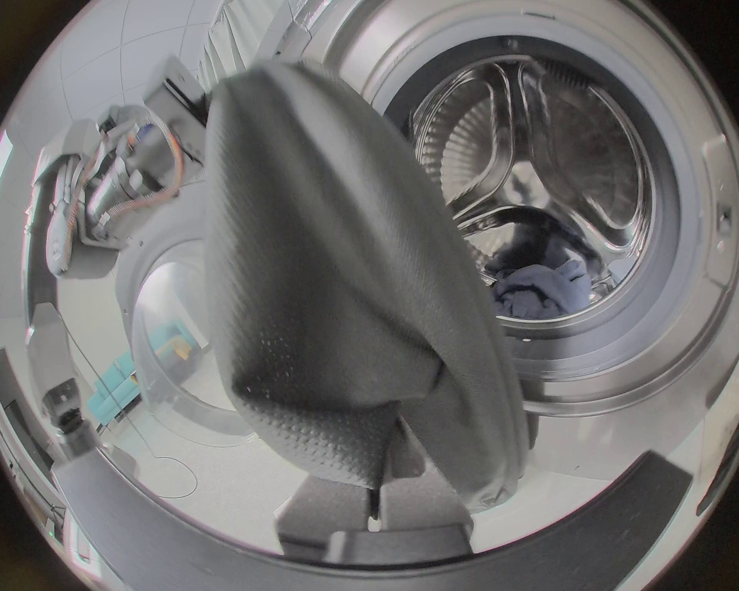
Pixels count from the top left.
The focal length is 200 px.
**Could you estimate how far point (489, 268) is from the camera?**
Around 18.9 inches

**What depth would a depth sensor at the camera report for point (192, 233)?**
Around 8.1 inches

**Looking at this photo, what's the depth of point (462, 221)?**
Around 16.7 inches

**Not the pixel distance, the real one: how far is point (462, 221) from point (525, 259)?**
Around 7.3 inches

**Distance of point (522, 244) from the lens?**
Around 15.6 inches

